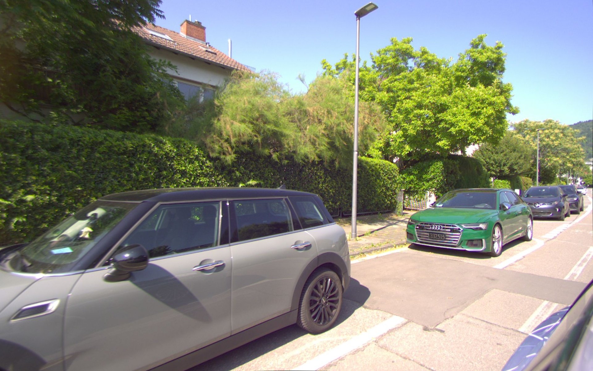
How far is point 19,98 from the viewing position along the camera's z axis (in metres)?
8.01

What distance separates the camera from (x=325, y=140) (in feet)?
28.8

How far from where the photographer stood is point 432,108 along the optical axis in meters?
16.7

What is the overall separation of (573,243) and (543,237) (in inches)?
29.6

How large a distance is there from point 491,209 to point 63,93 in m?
11.6

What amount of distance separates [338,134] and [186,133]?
4197 mm

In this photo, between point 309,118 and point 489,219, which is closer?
point 489,219

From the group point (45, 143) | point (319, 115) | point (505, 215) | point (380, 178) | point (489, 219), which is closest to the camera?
point (45, 143)

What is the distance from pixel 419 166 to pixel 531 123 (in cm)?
3577

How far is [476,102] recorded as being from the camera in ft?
41.3

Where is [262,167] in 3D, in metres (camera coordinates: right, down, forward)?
(-0.82, -0.38, 8.36)

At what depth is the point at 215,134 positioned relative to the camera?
24.0ft

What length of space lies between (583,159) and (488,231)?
4733 cm

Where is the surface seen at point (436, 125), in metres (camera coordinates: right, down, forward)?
(7.21, -2.74, 15.40)

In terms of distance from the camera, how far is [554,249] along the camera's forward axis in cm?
715

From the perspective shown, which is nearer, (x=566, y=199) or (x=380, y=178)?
(x=380, y=178)

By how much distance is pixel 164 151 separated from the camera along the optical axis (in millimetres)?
6652

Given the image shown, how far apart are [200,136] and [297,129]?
264 cm

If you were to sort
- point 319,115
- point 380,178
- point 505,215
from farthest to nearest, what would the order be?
1. point 380,178
2. point 319,115
3. point 505,215

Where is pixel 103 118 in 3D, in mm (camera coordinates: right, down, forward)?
(-5847, -1888, 9493)

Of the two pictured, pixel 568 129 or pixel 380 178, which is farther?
pixel 568 129

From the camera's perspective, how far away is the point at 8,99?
7.96 meters

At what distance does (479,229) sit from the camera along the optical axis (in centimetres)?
628
